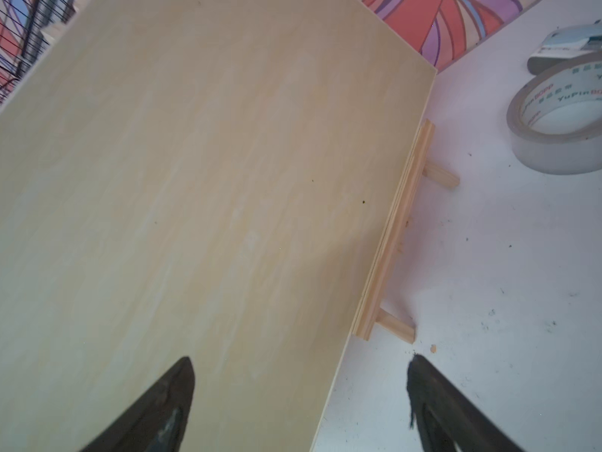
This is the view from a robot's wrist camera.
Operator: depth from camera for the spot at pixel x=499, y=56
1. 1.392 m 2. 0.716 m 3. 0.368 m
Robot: 3
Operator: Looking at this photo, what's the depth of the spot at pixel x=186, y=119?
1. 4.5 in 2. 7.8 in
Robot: 2
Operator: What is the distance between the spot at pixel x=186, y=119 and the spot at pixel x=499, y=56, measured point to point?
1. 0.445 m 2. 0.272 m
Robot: 1
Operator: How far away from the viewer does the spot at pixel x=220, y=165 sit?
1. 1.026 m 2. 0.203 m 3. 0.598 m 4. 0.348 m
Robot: 2
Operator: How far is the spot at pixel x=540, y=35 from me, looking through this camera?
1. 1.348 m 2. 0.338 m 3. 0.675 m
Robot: 2
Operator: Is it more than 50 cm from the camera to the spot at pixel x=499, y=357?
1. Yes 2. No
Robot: 2
